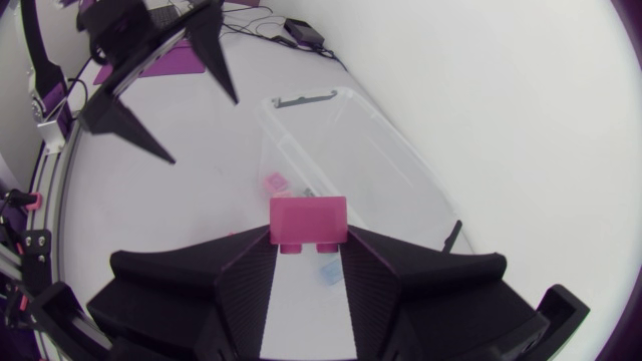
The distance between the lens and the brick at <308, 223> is ninety-three millimetres.
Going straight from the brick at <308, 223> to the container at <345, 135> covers three hundred nineteen millimetres.
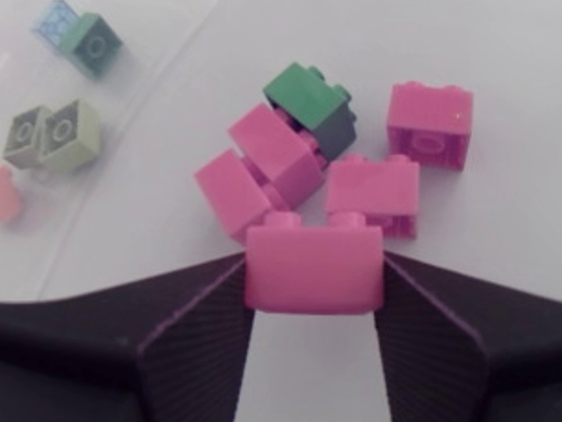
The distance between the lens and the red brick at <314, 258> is ninety-three millimetres.
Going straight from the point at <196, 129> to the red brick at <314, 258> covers one hundred thirty-eight millimetres.
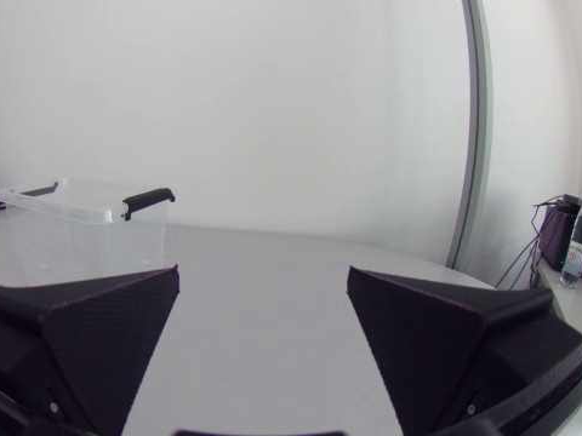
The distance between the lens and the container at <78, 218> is two hundred thirty-two millimetres.
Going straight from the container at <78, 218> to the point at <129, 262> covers one hundred millimetres.
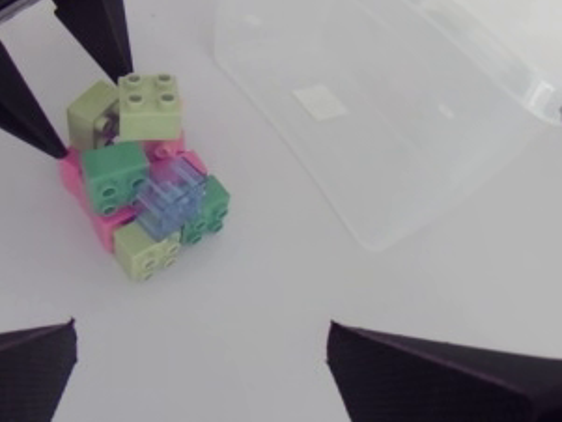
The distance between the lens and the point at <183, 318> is two hundred twenty-eight millimetres.
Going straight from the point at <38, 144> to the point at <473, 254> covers three hundred twenty-two millimetres.
